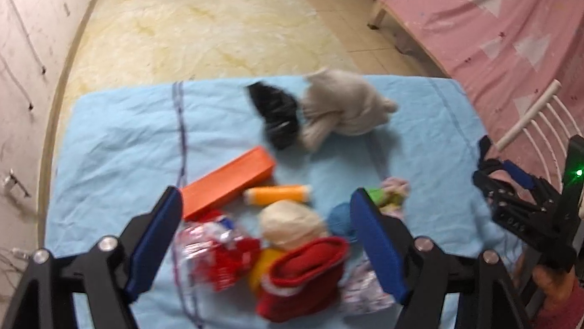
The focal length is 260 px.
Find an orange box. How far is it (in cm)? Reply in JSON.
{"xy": [218, 188], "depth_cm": 20.3}
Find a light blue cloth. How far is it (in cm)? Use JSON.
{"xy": [120, 151], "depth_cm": 23.1}
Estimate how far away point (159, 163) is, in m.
0.232
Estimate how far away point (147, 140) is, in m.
0.242
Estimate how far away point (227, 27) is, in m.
1.597
